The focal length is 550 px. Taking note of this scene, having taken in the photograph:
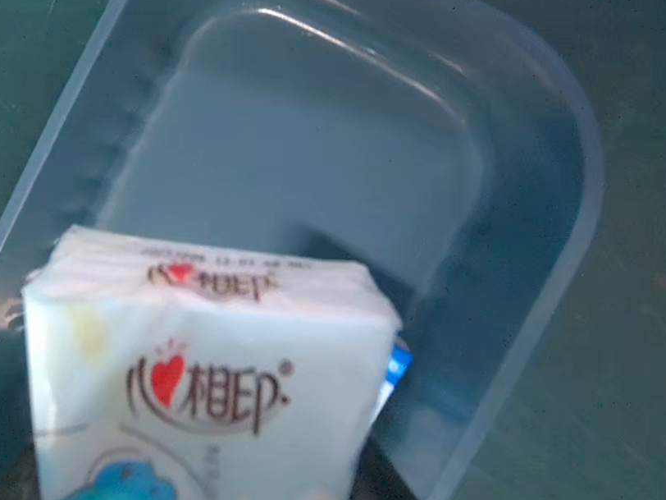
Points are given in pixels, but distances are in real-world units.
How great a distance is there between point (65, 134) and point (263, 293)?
0.448ft

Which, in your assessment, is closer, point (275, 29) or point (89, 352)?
point (89, 352)

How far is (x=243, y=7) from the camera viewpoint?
0.228 m

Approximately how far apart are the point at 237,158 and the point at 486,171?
101 mm

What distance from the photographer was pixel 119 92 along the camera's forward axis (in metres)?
0.203

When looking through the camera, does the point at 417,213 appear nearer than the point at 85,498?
No

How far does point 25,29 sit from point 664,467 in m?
0.314

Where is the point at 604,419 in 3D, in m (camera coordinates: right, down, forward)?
(0.099, 0.058, 0.265)

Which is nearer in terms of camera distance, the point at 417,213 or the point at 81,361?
the point at 81,361

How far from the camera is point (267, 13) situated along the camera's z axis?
22.9 centimetres

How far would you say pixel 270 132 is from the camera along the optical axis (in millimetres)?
235

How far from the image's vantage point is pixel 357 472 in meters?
0.089

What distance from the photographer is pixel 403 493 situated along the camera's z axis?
0.289 feet

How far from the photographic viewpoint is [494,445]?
0.863 feet

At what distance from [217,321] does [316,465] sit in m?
0.024

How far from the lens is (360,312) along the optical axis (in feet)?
0.264

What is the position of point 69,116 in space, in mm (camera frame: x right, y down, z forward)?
(-90, -42, 172)

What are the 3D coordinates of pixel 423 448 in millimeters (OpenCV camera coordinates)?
(25, 58, 205)

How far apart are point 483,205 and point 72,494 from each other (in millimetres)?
202

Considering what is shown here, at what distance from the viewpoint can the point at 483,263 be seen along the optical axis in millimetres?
232

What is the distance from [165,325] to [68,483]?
1.00 inches
